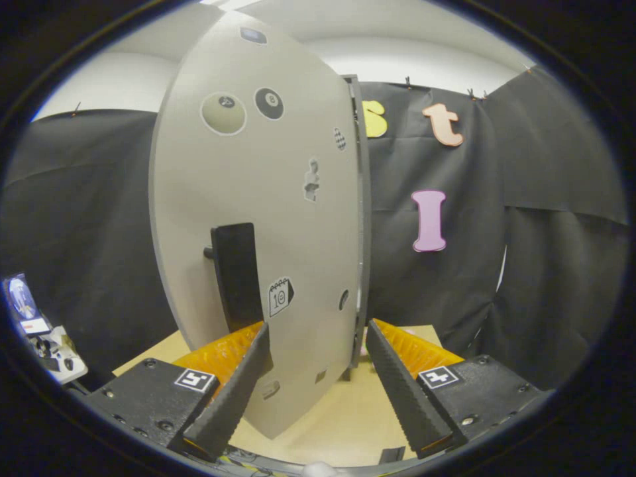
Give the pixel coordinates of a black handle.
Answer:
(237, 275)

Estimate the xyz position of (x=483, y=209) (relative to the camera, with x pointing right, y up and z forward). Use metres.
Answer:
(0.800, 0.173, 0.820)

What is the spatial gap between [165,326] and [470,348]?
189.4cm

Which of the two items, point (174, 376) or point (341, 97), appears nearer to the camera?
point (174, 376)

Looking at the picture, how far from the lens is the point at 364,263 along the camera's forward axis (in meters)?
0.447

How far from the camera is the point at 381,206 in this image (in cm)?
94.2

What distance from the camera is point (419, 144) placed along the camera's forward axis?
853mm

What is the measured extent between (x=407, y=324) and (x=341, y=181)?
101.5cm

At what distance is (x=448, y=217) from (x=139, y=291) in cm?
168.5

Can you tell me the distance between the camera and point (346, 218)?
0.381 metres

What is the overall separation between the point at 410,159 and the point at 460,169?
258 mm

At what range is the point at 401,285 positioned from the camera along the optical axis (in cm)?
98.0

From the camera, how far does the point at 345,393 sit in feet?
1.604

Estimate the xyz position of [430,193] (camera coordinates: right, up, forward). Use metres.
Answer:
(0.513, 0.242, 0.882)

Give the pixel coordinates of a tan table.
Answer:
(344, 424)

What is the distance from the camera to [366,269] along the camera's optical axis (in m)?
0.454

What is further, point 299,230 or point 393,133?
point 393,133

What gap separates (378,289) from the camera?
3.291ft

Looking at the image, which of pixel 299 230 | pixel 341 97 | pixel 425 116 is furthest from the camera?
pixel 425 116
